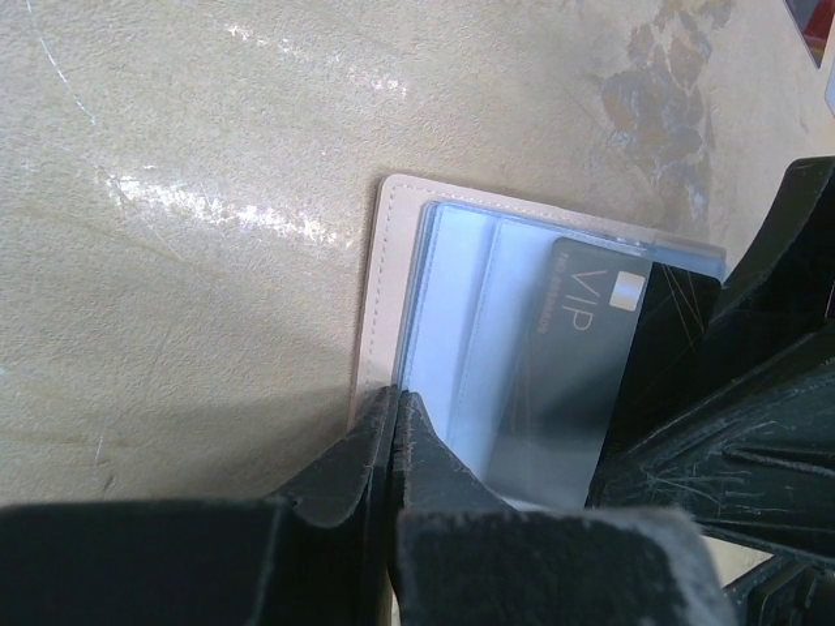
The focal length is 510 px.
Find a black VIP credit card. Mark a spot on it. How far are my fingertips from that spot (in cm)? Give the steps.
Where the fingertips would meet: at (397, 401), depth ≈ 14.8 cm
Black VIP credit card: at (590, 299), depth ≈ 15.2 cm
Ahead = object depth − fingertip depth = 15.2 − 14.8 = 0.4 cm
Right of the fingertips ≈ 5.7 cm
Down from the fingertips ≈ -3.0 cm
Distance = √(ahead² + right² + down²) = √(0.4² + 5.7² + (-3.0)²) = 6.5 cm
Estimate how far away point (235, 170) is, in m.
0.12
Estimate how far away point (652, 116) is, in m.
0.22
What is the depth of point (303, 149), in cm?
12.8
